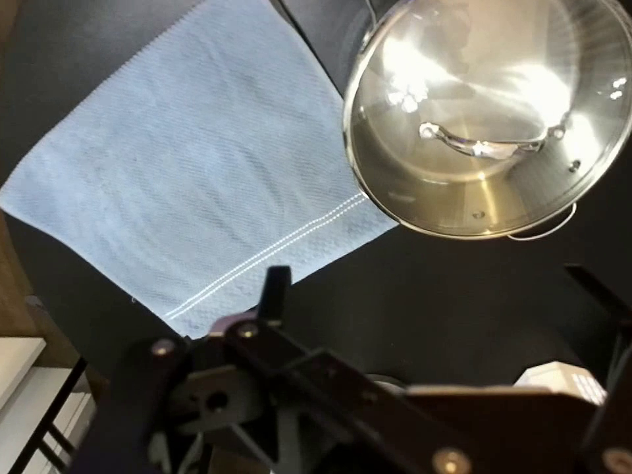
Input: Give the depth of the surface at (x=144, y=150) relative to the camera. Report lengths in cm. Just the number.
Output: 57.9
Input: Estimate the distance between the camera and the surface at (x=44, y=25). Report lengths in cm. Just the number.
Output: 50.8
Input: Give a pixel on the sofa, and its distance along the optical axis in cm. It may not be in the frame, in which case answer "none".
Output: none
